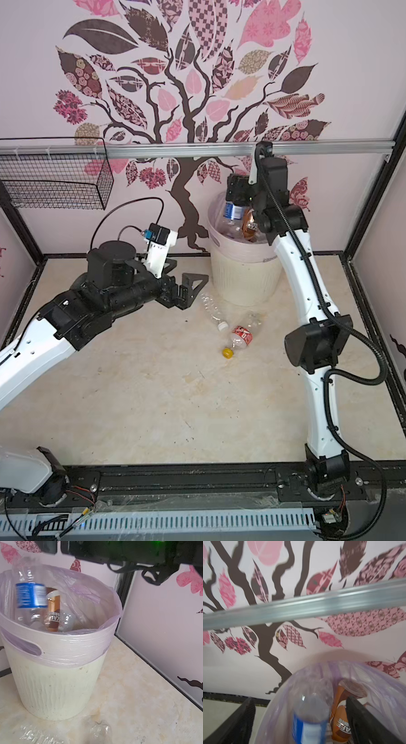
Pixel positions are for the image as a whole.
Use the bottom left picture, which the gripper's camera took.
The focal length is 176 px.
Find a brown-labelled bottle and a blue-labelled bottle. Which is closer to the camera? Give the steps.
Brown-labelled bottle: at (54, 615), depth ≈ 43.9 cm
Blue-labelled bottle: at (29, 596), depth ≈ 32.9 cm
Depths: 32.9 < 43.9
Answer: blue-labelled bottle
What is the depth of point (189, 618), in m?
0.622
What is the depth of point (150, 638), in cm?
76.4
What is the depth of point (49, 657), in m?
0.307
